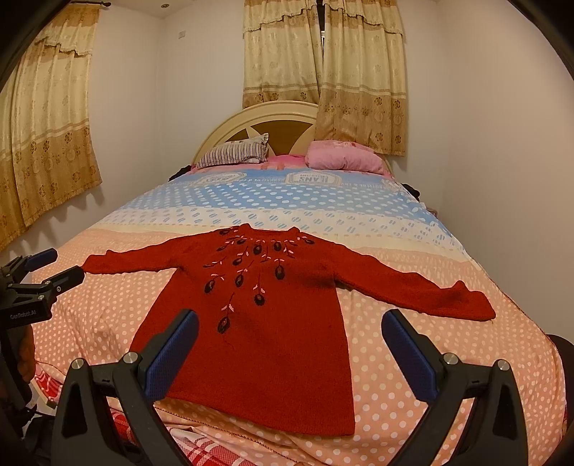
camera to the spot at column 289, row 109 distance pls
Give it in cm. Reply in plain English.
The spot at column 289, row 109 sits 167.3 cm from the camera.
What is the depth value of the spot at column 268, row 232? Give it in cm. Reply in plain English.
The spot at column 268, row 232 is at a depth of 60.6 cm.
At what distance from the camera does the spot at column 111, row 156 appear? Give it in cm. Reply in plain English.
The camera is separated from the spot at column 111, row 156 by 138.5 cm.
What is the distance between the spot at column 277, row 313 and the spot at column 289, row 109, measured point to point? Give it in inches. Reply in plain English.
The 3D distance between the spot at column 277, row 313 and the spot at column 289, row 109 comes to 73.8 in.
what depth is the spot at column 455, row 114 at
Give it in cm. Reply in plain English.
The spot at column 455, row 114 appears at a camera distance of 131.9 cm.
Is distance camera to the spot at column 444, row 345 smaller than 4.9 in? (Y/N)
N
